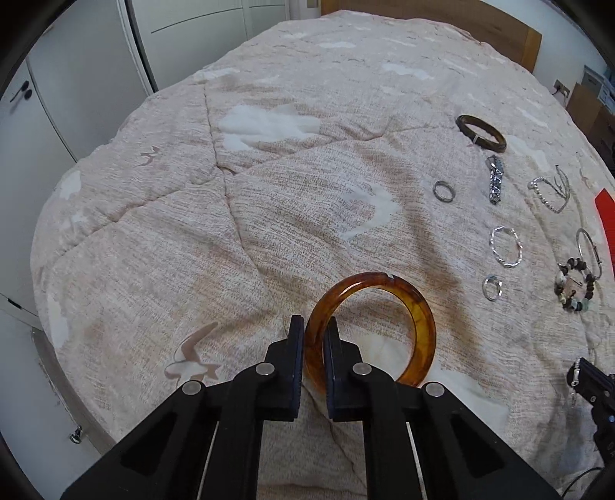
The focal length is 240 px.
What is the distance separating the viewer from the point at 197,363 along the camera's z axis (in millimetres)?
116

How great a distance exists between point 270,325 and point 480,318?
13.6cm

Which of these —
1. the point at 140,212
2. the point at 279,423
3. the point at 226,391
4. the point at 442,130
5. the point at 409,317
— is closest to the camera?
the point at 226,391

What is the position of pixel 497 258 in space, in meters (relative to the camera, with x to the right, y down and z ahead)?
(0.146, -0.003, 0.146)

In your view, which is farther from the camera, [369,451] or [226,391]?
[226,391]

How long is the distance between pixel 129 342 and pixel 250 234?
0.118 metres

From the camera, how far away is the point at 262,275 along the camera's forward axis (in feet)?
0.464

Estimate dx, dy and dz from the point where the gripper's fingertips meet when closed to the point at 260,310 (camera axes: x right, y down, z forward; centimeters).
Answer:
(-2.9, -0.7, 0.2)

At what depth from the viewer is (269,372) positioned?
2.80 inches

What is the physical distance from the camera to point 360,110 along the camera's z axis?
8.14 inches

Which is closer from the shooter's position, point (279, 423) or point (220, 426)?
point (220, 426)

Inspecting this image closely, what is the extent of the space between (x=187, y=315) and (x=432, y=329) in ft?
0.478

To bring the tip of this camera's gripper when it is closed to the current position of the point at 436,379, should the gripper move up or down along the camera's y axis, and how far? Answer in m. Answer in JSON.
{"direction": "down", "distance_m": 0.033}

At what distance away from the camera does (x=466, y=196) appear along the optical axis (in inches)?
6.57

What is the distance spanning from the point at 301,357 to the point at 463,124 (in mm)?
305

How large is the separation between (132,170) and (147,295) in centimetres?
16.8

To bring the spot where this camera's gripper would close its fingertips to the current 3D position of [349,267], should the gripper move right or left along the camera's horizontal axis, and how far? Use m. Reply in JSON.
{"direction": "right", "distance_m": 0.023}

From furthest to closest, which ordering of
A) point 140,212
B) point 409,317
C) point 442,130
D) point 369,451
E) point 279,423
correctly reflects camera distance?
1. point 442,130
2. point 140,212
3. point 409,317
4. point 279,423
5. point 369,451

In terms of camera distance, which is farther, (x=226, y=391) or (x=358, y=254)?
(x=358, y=254)

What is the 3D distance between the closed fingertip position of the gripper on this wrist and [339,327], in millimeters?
16

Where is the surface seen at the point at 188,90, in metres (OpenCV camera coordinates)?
(-0.212, -0.291, 0.283)

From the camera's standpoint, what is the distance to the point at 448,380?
0.358 ft

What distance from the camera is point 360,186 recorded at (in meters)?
0.169

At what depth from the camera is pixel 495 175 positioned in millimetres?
175

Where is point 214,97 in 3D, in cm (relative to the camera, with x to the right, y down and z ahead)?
(-13.4, -22.5, 24.6)

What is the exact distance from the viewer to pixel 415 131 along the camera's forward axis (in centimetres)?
19.4
